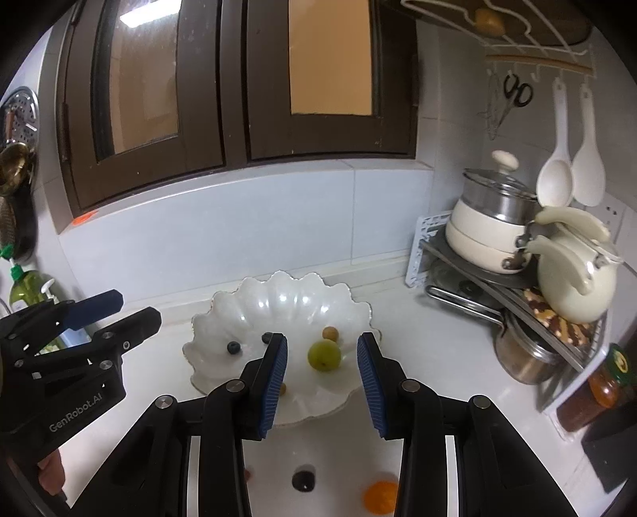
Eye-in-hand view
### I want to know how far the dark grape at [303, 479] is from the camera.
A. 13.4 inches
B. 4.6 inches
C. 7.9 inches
C. 7.9 inches

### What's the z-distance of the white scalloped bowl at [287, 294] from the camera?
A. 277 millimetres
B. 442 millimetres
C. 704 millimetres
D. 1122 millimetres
B. 442 millimetres

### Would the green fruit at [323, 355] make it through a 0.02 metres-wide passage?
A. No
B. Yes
A. No

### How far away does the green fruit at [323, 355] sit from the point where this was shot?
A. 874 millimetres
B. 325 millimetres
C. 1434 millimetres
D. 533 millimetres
B. 325 millimetres

